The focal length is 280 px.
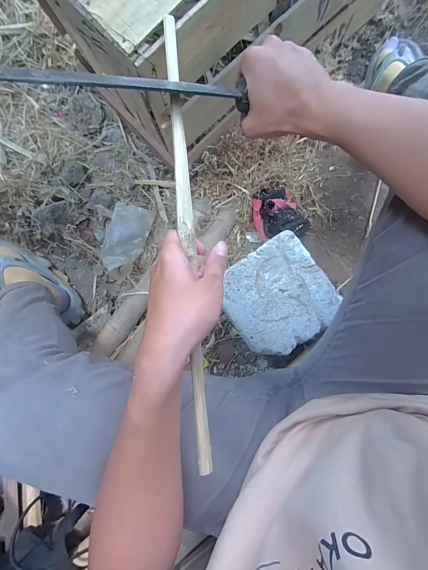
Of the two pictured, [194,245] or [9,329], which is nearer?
[194,245]

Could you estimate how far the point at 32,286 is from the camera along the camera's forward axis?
0.550 meters

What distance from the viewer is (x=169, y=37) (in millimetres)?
320

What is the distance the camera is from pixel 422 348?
291 mm

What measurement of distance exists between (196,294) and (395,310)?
0.224 meters

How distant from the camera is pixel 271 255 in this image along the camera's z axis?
0.537 meters

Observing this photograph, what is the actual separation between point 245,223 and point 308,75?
34.6 centimetres

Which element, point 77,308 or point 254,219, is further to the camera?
point 77,308

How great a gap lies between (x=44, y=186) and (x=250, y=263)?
0.545 meters

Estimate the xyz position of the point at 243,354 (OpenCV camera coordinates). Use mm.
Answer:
(67, 155, 635)

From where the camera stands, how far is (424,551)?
0.142 m

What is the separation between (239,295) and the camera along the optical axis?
53.0 cm

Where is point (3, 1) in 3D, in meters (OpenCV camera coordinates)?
(-0.511, -0.691, 0.689)

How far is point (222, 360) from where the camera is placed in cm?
63.1

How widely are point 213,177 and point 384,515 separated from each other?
0.581 meters

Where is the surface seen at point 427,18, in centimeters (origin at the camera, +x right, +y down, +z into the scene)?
(48.5, -60.5, 64.3)

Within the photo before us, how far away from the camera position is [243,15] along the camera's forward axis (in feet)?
1.284

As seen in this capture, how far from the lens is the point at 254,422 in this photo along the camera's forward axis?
1.226ft

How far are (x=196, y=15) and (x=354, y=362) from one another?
459 millimetres

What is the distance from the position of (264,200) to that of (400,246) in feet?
1.095

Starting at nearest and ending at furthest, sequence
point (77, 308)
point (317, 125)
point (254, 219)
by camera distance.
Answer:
point (317, 125)
point (254, 219)
point (77, 308)

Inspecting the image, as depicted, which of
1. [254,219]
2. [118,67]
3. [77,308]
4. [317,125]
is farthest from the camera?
[77,308]

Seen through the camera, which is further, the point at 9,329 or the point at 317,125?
the point at 9,329
